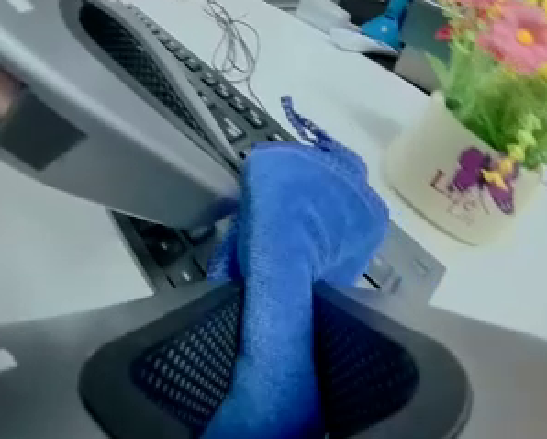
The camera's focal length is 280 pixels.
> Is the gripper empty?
No, the gripper has a piece of blue fabric between its jaws.
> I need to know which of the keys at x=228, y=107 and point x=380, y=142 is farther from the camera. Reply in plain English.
Point x=380, y=142 lies farther out.
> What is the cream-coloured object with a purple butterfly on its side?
A flower pot
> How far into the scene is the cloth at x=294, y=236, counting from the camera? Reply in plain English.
Roughly 11.1 centimeters.
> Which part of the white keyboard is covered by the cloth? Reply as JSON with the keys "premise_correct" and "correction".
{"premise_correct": false, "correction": "The keyboard is not white; it is black and dark grey, and the cloth is in front of part of it."}
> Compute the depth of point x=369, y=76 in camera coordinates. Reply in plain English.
Its depth is about 34.3 centimeters.
